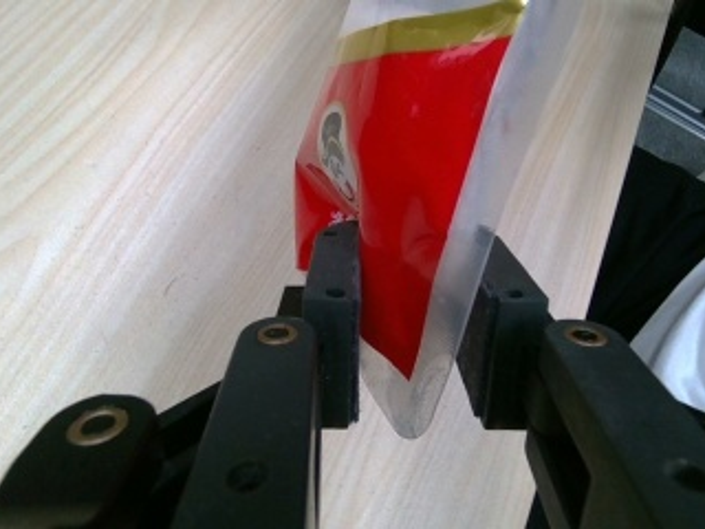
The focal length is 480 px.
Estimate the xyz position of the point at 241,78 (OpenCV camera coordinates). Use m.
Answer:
(-0.058, -0.097, 0.250)

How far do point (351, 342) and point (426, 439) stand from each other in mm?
136

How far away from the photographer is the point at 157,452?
6.2cm

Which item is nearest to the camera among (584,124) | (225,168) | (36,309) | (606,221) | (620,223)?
(36,309)

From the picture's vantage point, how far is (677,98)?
1247 mm

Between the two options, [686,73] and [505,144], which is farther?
[686,73]

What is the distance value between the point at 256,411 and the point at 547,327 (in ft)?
0.158

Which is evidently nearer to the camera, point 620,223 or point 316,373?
point 316,373

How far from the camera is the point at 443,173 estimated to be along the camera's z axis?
0.249 feet

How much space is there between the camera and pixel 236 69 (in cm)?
25.2

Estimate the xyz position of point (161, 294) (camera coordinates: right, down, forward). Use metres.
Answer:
(-0.081, 0.013, 0.206)

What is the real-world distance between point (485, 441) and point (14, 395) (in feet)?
0.619

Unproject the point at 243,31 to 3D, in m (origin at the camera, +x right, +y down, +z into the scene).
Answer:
(-0.059, -0.126, 0.261)

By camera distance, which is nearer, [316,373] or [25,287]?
[316,373]

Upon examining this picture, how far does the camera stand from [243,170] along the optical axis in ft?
0.763

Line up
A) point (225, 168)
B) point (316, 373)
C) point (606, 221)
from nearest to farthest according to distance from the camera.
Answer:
1. point (316, 373)
2. point (225, 168)
3. point (606, 221)

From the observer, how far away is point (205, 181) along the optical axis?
0.227 meters

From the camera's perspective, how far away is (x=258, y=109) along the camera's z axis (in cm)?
24.6

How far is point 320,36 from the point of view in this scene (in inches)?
10.58

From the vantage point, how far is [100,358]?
0.193 meters

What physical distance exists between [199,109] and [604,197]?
224 mm

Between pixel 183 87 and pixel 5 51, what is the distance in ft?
0.267

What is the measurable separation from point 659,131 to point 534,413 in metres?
1.384
